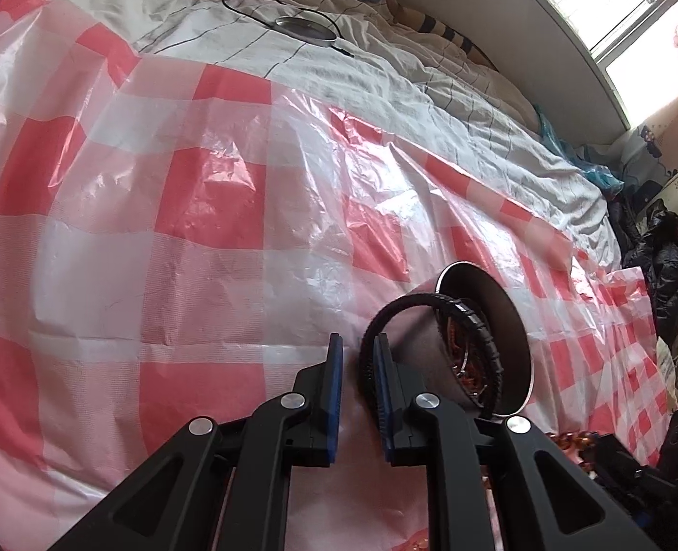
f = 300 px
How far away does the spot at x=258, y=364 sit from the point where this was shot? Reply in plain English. Around 0.122 meters.
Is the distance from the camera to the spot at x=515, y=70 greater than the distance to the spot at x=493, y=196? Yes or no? yes
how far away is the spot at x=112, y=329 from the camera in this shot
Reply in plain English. 0.095 meters.
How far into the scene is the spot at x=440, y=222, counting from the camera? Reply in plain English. 0.249 meters.
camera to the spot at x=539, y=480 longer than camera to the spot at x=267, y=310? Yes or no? no
